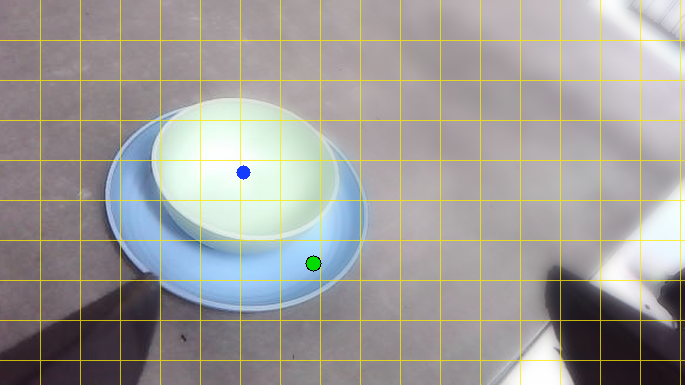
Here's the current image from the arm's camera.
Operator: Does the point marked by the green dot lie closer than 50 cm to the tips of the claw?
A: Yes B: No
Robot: A
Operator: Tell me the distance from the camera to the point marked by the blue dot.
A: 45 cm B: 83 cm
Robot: A
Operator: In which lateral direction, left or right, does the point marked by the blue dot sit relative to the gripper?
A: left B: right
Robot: A
